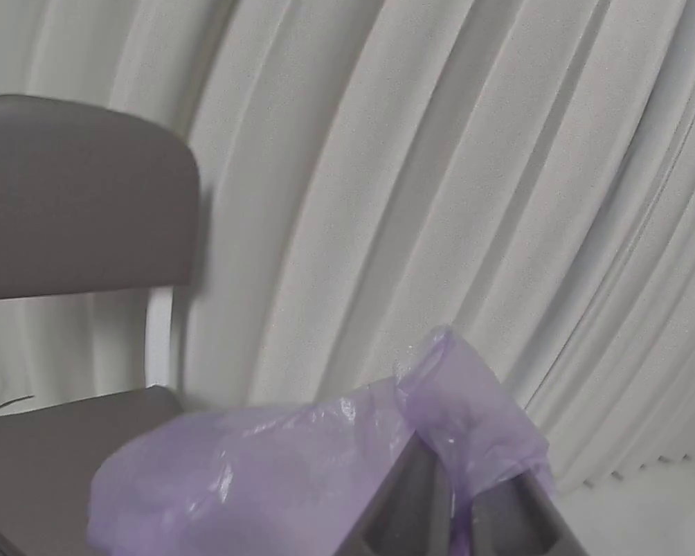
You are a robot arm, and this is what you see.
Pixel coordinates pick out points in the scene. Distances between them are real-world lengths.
<question>Point (669, 52) from point (612, 434), distance? Tell me briefly.</question>
<answer>Close to 110.6 centimetres.</answer>
<question>Of the two, point (585, 167) and point (612, 434), which one is farther back? Tell me briefly.</question>
<answer>Probably point (612, 434).</answer>
<question>What's the as-the-crow-flies distance from point (132, 165) to point (136, 283)? Answer in a sentence.</question>
<answer>I'd say 15.1 centimetres.</answer>
